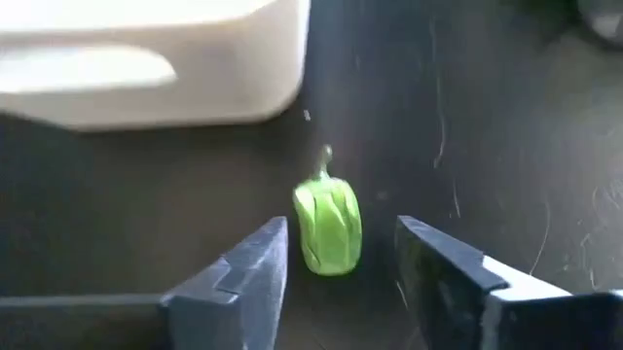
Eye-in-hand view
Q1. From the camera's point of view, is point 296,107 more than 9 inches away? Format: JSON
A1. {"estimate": false}

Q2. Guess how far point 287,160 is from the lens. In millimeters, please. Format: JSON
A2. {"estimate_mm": 142}

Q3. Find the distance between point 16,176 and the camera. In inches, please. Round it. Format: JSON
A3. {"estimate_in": 6}

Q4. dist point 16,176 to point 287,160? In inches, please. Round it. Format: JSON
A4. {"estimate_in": 5}

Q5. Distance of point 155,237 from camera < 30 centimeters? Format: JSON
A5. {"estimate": true}

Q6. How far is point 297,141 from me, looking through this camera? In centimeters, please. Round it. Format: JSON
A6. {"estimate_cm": 14}

